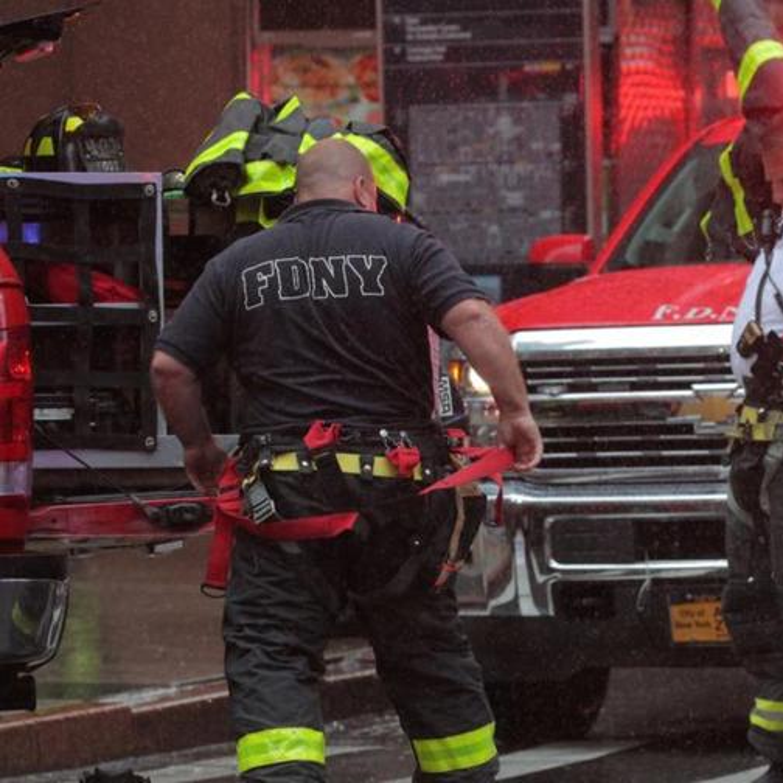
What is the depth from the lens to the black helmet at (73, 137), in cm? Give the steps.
Edges: (24, 143), (124, 142)
True size parallel to the image plane ≈ 27.0 cm
Size in pixels = sqrt((124 - 24)^2 + (143 - 142)^2) = 100 px
Focal length ≈ 4980 px
Distance from the camera = focal length * true size / size in pixels = 4980 * 27.0 / 100 = 1344.6 cm
